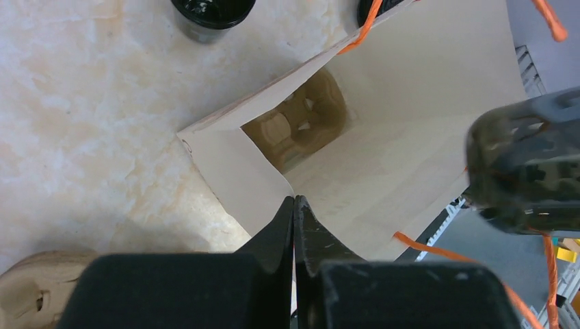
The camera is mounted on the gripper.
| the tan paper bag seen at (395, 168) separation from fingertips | 15.1 centimetres. |
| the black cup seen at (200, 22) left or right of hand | Left. |
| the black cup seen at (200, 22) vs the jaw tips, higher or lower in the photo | Higher. |
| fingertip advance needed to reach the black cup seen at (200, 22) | 20.8 centimetres. |
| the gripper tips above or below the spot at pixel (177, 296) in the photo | Above. |
